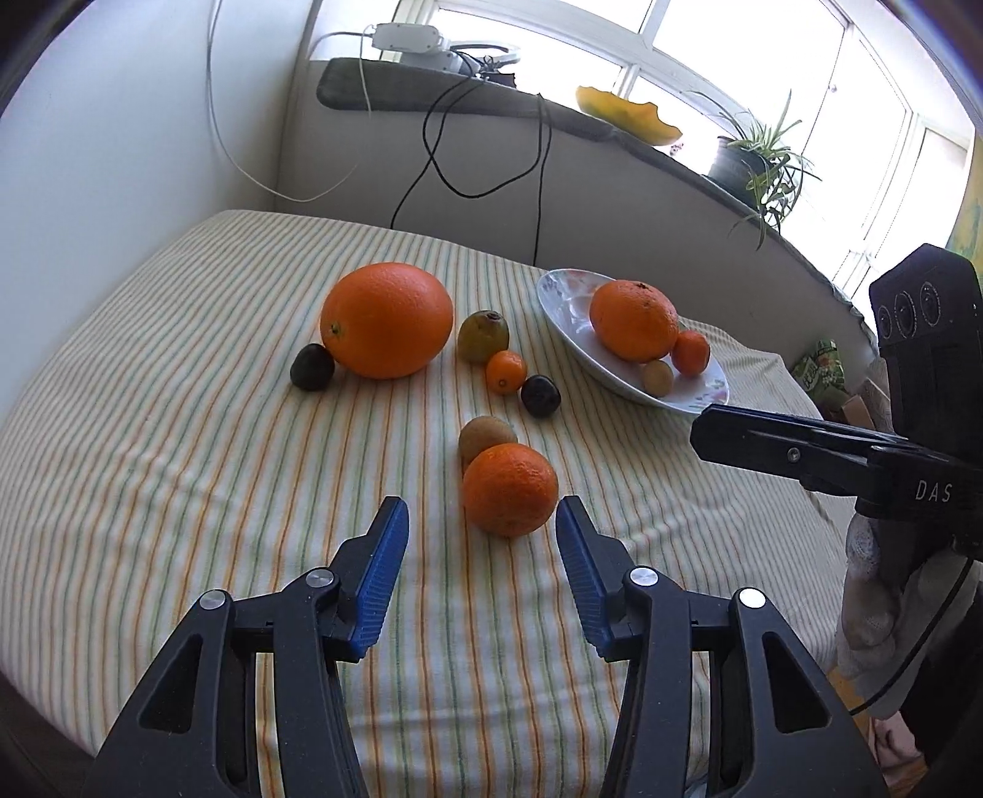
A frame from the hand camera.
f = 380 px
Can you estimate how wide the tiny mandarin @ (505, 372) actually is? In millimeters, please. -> 25 millimeters.
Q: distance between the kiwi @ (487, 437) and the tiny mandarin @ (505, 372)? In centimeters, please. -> 5.7 centimeters.
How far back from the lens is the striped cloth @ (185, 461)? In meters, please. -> 0.130 meters.
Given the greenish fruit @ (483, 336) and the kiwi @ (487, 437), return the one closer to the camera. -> The kiwi.
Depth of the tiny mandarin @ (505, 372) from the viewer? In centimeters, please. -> 21.4 centimeters.
